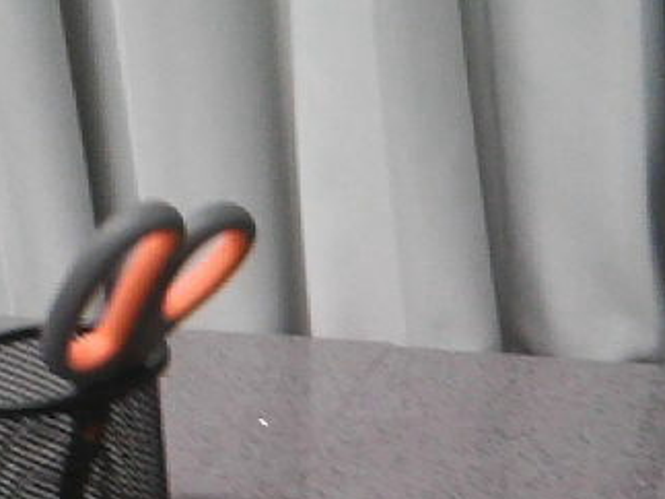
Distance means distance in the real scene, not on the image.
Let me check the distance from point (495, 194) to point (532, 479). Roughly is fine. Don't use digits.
twenty-four centimetres
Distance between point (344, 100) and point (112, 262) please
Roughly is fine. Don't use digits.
thirty-five centimetres
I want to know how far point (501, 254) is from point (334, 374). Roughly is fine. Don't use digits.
fourteen centimetres
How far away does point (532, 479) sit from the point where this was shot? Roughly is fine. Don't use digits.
forty-seven centimetres
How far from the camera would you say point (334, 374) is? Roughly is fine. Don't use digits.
sixty centimetres
